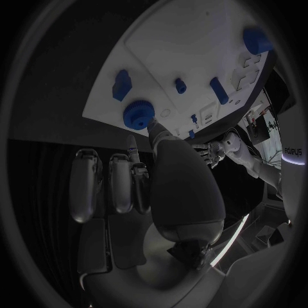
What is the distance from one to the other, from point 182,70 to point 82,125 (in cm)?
19.0

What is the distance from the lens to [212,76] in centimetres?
9.7

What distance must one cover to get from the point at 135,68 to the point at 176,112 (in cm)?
13.2

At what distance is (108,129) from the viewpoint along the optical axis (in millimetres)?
176

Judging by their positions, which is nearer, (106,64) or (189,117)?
(106,64)

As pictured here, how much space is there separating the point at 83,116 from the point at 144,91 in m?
0.108

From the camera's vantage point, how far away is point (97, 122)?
0.480 feet

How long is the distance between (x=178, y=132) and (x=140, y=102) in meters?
0.198

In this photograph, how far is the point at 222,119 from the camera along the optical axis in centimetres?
30.3

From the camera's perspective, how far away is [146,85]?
111 millimetres

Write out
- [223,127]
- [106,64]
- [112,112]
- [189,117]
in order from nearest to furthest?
[106,64] < [112,112] < [189,117] < [223,127]

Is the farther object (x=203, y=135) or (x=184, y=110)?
(x=203, y=135)

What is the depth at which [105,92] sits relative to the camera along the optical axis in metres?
0.100

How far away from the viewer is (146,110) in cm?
14.2

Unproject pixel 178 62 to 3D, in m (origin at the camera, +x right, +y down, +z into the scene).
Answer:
(0.032, -0.087, 0.077)

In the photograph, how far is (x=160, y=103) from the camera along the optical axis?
0.506 feet

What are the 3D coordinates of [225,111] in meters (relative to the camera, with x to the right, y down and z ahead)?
(0.270, -0.124, 0.231)

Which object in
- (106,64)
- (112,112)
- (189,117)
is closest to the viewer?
(106,64)

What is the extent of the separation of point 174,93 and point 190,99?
4.6 cm

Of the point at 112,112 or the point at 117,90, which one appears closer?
the point at 117,90

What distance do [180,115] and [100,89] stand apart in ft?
0.599

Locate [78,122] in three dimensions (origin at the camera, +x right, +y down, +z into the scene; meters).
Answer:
(-0.140, -0.048, 0.123)

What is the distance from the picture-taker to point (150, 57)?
0.222ft
